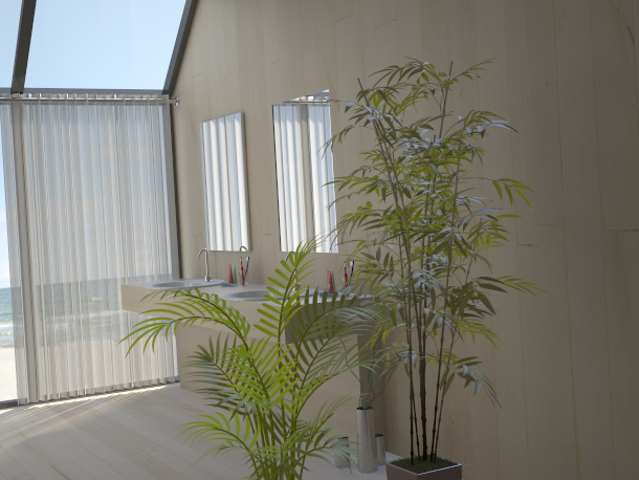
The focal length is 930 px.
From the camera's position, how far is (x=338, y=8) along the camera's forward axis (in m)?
4.73

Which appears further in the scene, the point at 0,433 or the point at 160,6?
the point at 160,6

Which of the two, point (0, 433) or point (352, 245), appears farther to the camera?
point (0, 433)

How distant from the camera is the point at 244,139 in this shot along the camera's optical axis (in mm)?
5771

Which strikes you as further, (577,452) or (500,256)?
(500,256)

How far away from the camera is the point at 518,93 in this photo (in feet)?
12.0

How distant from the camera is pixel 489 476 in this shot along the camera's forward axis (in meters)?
3.95

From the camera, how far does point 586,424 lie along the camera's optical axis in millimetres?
3457

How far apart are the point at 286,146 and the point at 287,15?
2.42ft

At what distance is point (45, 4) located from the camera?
1599 centimetres

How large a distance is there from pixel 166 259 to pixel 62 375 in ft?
3.53

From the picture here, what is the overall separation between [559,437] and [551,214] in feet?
2.80

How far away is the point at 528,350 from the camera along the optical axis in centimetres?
370

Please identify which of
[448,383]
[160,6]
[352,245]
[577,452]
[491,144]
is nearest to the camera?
[448,383]

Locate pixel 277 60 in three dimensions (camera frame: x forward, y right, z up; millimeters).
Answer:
(5347, -246, 1041)

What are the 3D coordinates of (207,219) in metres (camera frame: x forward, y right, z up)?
(6.30, -0.76, 0.14)

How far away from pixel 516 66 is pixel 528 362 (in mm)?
1165

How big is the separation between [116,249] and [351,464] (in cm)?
281

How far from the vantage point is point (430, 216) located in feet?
10.3

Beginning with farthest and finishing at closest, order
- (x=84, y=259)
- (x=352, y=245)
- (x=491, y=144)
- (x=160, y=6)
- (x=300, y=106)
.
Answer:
(x=160, y=6), (x=84, y=259), (x=300, y=106), (x=352, y=245), (x=491, y=144)

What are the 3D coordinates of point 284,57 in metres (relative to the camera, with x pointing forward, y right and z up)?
(5.27, -0.20, 1.04)

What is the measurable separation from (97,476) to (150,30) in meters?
13.1

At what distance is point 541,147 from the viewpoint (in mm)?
3558
